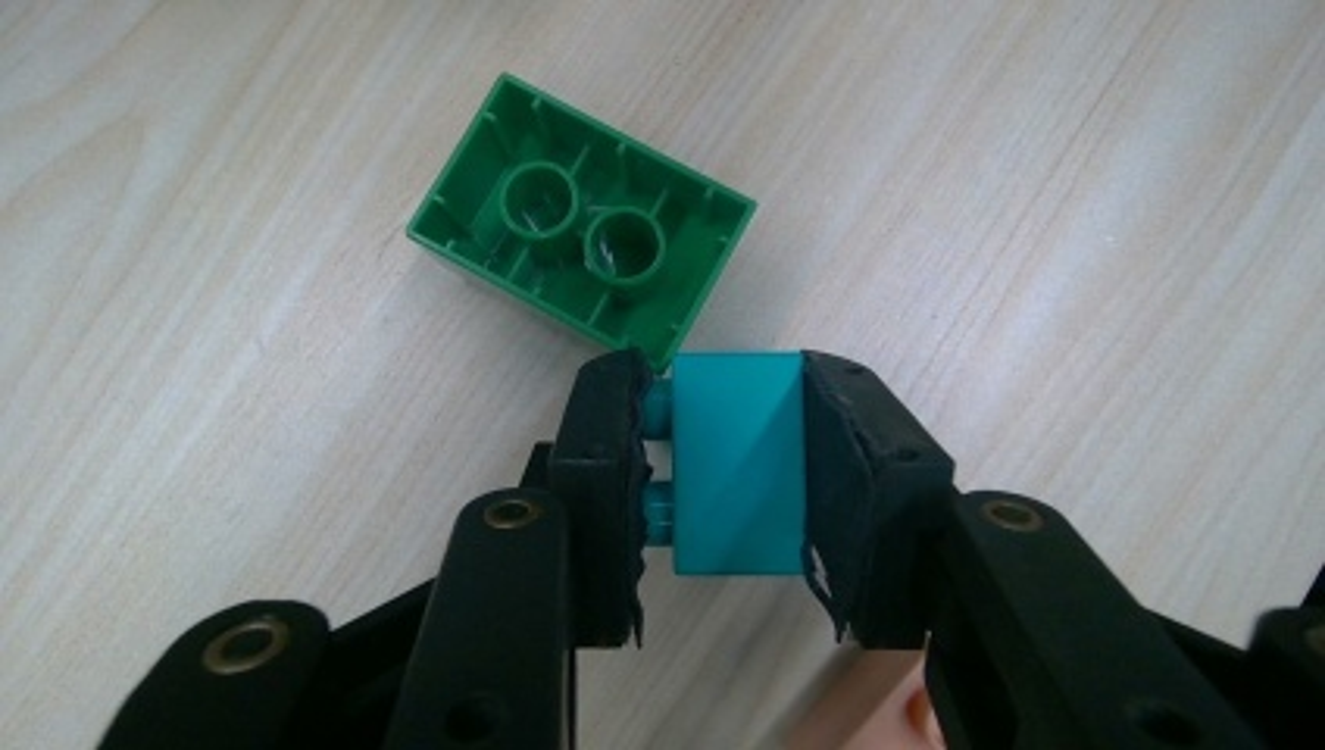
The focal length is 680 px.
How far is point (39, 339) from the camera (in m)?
0.13
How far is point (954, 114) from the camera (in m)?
0.14
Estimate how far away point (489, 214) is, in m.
0.12
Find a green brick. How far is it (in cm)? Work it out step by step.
Pixel: (564, 210)
Opposite edges: (535, 303), (626, 136)
Apparent size = √((626 − 535)² + (303 − 136)²) = 190 px
Actual size ≈ 3.3 cm
Depth = focal length × actual size ÷ apparent size = 680 × 3.3 ÷ 190 = 11.8 cm
